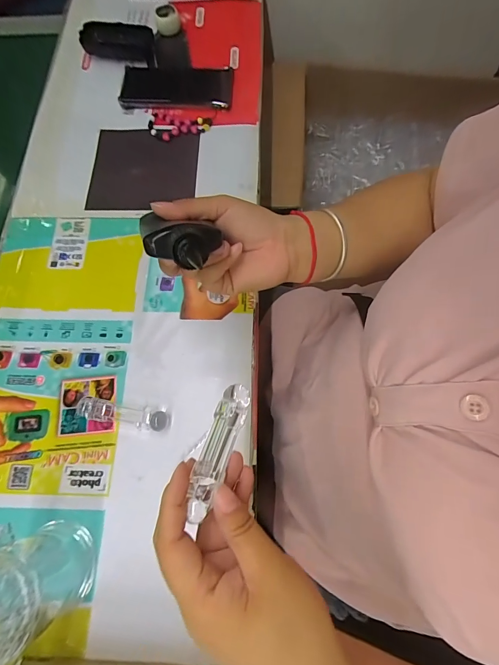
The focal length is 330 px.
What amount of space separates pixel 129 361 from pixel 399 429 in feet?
0.943

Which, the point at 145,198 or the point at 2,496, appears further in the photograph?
the point at 145,198

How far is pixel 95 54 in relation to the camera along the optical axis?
51.2cm

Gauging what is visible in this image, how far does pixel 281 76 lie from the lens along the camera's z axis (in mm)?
584

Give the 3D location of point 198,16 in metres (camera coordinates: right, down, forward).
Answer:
(-0.086, -0.533, 0.554)

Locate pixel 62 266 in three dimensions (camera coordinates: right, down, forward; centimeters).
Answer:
(-23.7, -8.4, 41.8)

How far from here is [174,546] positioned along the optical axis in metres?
0.178

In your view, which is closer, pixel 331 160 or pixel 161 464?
pixel 161 464

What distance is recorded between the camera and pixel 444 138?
2.508 ft

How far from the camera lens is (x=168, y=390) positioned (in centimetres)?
36.6

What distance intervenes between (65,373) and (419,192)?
424mm

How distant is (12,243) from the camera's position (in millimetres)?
427

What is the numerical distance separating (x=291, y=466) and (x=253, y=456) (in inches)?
3.79

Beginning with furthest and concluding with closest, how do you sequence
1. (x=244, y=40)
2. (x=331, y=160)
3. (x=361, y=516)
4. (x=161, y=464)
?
(x=331, y=160) → (x=244, y=40) → (x=161, y=464) → (x=361, y=516)

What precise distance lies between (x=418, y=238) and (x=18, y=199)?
503 millimetres

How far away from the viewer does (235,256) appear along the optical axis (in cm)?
26.4

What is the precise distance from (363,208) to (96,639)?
45.7 cm

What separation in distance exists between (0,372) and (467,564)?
1.495ft

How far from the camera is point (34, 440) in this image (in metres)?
0.353

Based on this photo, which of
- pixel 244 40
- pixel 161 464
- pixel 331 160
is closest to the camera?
pixel 161 464

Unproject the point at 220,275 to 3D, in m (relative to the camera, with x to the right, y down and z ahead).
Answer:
(-0.024, -0.047, 0.271)

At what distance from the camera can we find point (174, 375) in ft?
1.217

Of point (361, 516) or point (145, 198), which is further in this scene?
point (145, 198)
